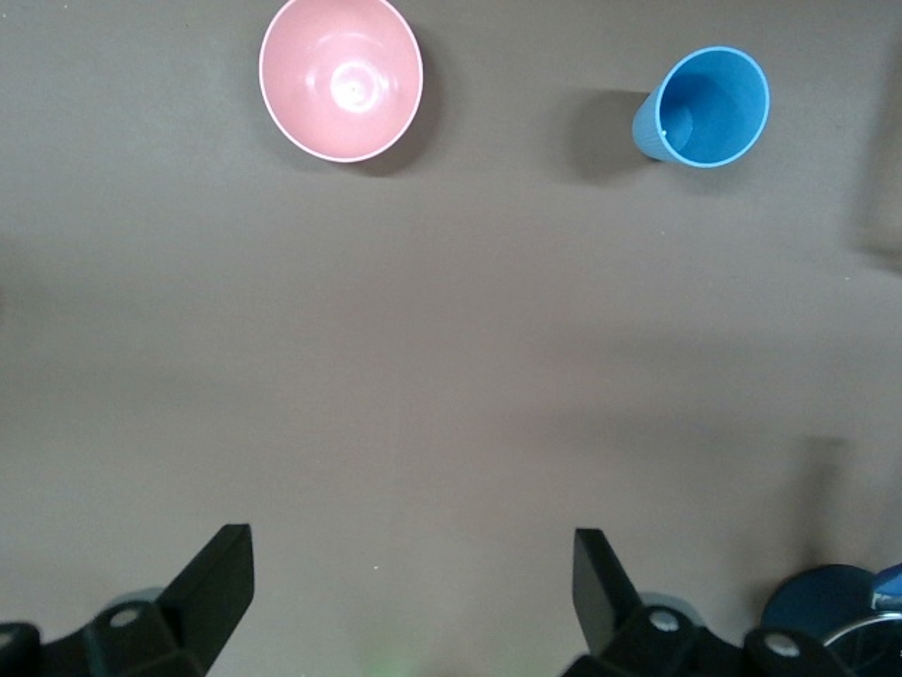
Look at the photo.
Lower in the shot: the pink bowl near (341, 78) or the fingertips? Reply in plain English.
In the shot, the fingertips appear lower than the pink bowl near (341, 78).
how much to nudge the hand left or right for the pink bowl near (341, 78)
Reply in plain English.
8.7 cm to the left, approximately.
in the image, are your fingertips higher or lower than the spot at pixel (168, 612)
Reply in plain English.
In the image, the fingertips appear higher than the spot at pixel (168, 612).
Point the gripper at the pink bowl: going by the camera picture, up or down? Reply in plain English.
It's up.
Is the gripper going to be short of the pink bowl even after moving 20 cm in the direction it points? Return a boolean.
true
